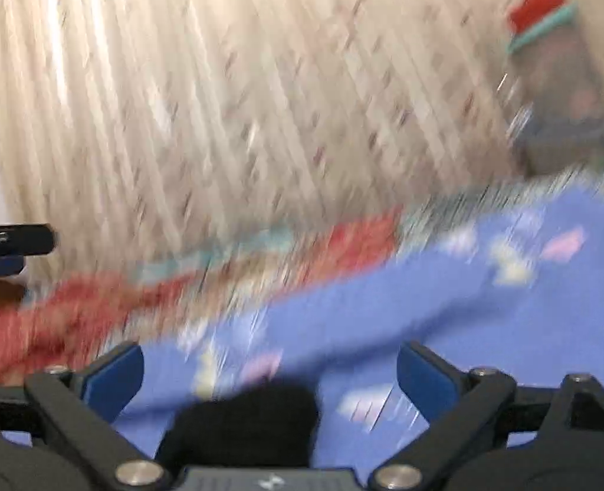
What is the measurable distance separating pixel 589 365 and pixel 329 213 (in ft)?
3.745

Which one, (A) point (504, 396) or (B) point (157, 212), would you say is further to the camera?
(B) point (157, 212)

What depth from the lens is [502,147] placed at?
4.580 ft

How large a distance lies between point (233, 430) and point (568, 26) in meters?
1.134

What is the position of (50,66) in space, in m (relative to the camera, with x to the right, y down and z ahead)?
(-1.036, -0.752, 1.521)

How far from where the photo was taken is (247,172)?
152.3 centimetres

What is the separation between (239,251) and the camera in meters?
1.465

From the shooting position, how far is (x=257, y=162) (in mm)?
1518

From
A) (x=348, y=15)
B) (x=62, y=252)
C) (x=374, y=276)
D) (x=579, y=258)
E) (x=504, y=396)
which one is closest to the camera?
(x=504, y=396)

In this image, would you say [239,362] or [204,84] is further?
[204,84]

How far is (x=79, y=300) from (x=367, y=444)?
3.636ft

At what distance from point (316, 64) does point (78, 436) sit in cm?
152.5

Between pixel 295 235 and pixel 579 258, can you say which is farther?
pixel 295 235

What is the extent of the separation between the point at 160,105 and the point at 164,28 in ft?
0.994

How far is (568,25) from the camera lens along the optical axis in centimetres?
85.9

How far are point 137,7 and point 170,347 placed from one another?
4.320 ft

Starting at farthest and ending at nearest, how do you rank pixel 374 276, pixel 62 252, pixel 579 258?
1. pixel 62 252
2. pixel 374 276
3. pixel 579 258

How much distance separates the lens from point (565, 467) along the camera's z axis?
0.053 meters

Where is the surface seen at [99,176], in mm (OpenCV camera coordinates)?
(-783, -271, 1579)

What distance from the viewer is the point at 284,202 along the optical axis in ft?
5.090

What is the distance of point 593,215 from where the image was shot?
72.6 cm

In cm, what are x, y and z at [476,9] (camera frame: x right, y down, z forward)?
(63.9, -83.9, 133.8)

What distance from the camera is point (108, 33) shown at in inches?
58.24
